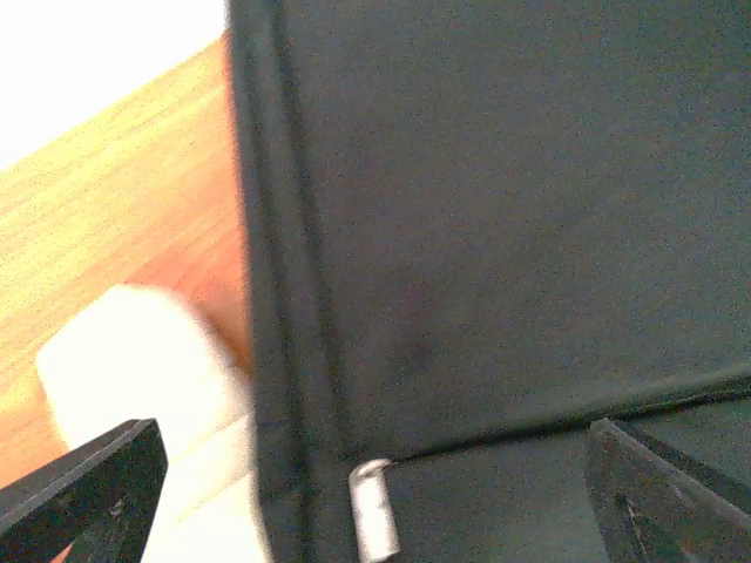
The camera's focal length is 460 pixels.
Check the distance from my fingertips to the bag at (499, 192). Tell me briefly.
Roughly 11.8 cm.

